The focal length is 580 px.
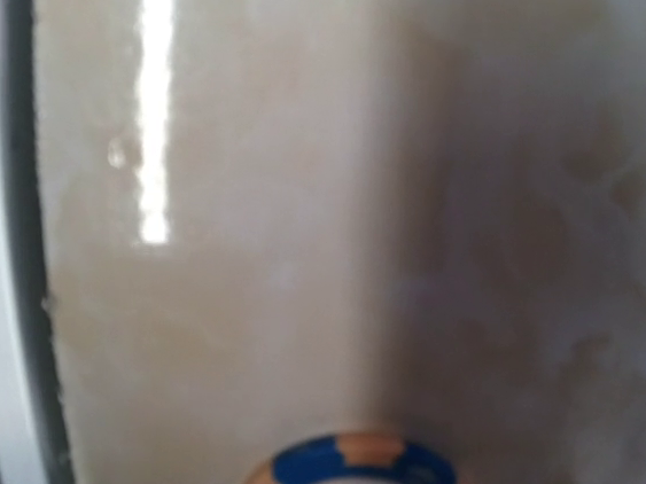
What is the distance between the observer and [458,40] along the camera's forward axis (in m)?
0.067

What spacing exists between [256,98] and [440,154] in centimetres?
2.3

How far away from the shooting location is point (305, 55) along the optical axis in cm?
6.7

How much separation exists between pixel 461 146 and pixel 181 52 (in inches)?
1.40

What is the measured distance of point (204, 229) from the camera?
73 millimetres

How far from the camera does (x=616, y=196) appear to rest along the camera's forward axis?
73 millimetres

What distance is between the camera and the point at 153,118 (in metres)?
0.069

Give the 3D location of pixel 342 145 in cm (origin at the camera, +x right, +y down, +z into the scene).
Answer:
(0.2, -1.2, 7.0)

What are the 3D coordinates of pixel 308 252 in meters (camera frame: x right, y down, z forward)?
(-0.002, 0.001, 0.074)

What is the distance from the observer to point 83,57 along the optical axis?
0.217 feet

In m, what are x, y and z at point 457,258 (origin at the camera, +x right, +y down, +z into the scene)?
(0.018, 0.002, 0.076)

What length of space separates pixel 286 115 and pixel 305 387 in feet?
0.124

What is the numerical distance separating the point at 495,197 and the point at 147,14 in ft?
0.159

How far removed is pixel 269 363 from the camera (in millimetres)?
80

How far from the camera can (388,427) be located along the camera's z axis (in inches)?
3.31

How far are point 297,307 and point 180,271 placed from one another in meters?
0.016

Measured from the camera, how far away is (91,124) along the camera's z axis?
0.226ft
